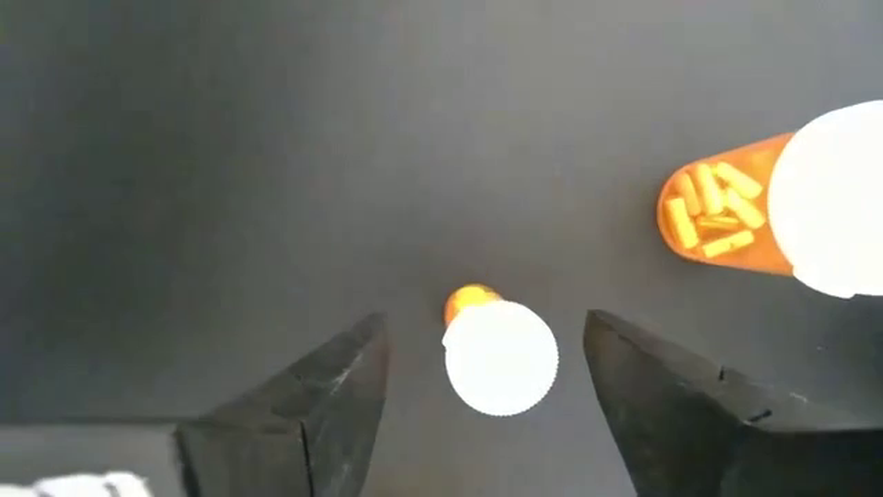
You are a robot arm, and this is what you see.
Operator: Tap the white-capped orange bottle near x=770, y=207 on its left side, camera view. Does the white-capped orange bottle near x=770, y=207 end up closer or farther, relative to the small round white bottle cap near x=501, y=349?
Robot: Farther.
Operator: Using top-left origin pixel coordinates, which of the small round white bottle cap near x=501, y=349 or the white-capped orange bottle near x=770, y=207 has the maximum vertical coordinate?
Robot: The small round white bottle cap.
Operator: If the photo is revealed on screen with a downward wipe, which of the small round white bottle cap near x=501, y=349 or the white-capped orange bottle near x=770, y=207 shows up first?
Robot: The white-capped orange bottle.
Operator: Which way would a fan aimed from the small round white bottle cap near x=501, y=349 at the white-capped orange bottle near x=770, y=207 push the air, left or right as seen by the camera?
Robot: Right.
